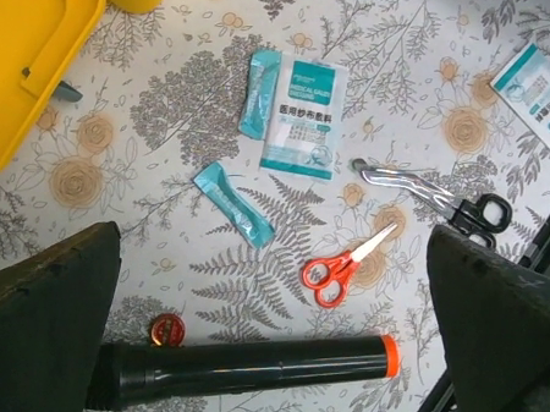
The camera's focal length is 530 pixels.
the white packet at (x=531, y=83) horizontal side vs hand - right
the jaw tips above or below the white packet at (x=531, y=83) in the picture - below
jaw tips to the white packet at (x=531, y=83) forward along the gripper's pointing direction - 28 cm
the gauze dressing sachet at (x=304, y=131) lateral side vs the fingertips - right
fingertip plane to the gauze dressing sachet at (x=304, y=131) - 22 cm
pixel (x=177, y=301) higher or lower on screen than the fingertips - lower
